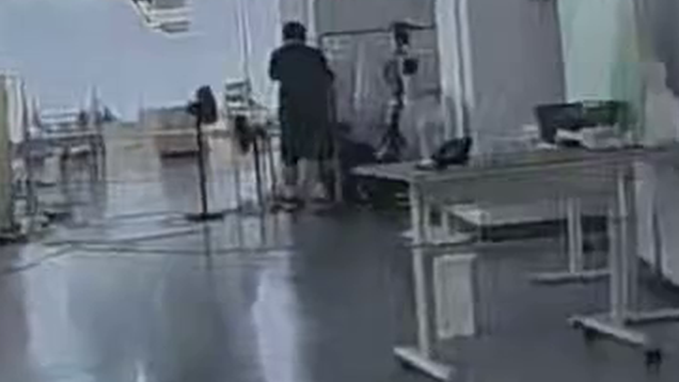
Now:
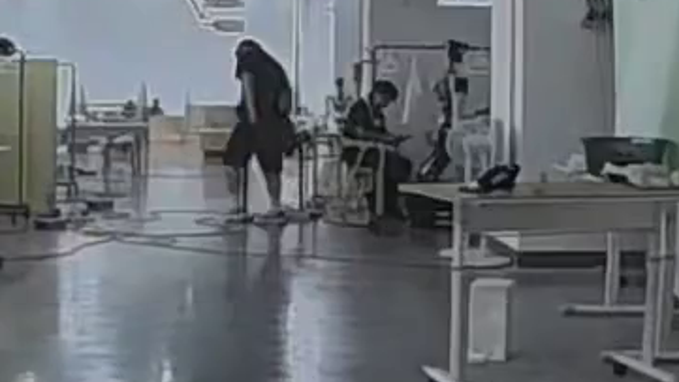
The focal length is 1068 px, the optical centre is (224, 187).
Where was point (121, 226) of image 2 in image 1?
[83, 234]
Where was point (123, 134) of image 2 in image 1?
[78, 143]
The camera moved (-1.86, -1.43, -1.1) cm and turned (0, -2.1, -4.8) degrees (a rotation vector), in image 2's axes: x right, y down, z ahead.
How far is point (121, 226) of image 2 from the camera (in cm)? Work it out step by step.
Match in image 1: (83, 234)
Lens distortion: small
Without the rotation = (83, 234) rotated by (0, 2.1, 4.8) degrees = (119, 224)
Disparity in x = 119 - 121 = -2 px, too small to triangulate
Estimated depth ≈ 721.9 cm
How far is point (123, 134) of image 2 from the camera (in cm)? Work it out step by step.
Match in image 1: (78, 143)
Lens distortion: small
Without the rotation = (78, 143) rotated by (0, 2.1, 4.8) degrees = (122, 133)
Disparity in x = 122 - 123 = -1 px, too small to triangulate
Estimated depth ≈ 727.7 cm
